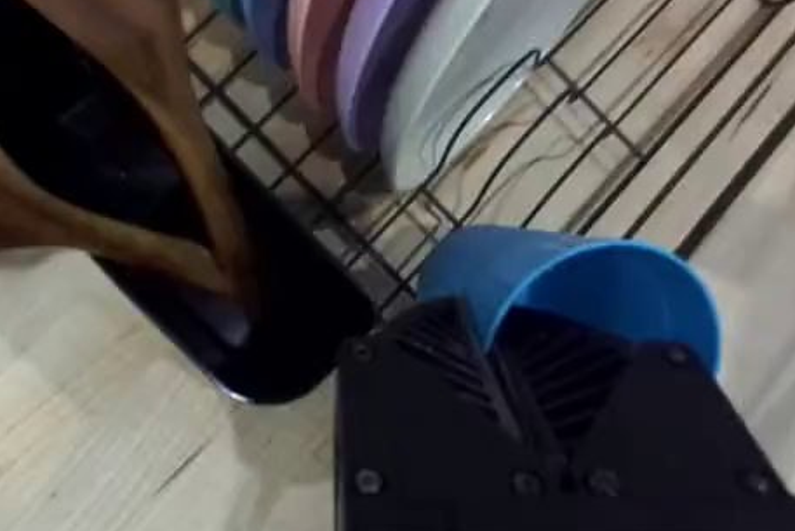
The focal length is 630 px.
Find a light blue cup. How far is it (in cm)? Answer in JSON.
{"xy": [614, 284], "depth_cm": 19.0}
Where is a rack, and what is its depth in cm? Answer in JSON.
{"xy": [658, 108], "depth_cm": 38.5}
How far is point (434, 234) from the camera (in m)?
0.345
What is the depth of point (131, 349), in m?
0.307
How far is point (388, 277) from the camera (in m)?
0.336
